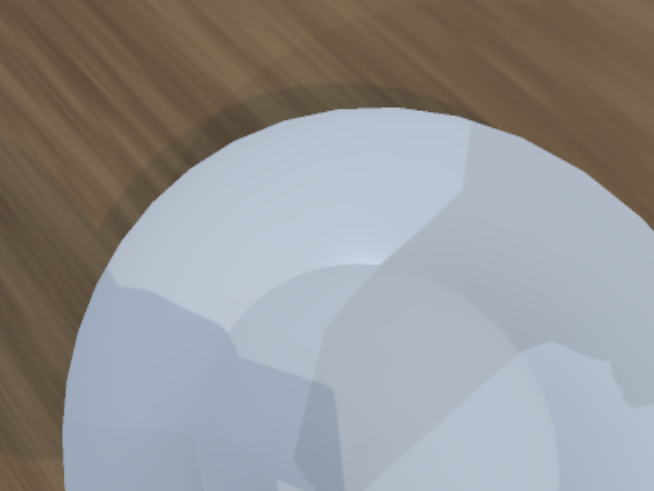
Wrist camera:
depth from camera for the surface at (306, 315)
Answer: Somewhere near 6.3 inches.
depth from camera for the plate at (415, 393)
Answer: Somewhere near 5.9 inches.
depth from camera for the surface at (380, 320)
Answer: Somewhere near 6.0 inches.
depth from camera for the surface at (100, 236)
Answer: Somewhere near 7.4 inches.
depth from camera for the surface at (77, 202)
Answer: Somewhere near 7.5 inches.
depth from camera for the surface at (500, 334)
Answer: Somewhere near 5.7 inches.
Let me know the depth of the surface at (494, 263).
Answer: Maybe 5.5 inches.
